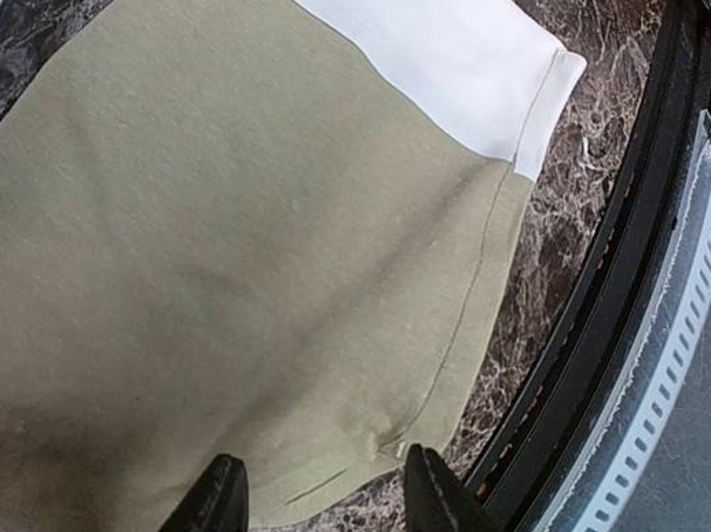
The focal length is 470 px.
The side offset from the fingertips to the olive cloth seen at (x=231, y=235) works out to 28 mm to the left.
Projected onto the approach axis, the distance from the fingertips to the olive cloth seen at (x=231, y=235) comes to 63 mm.
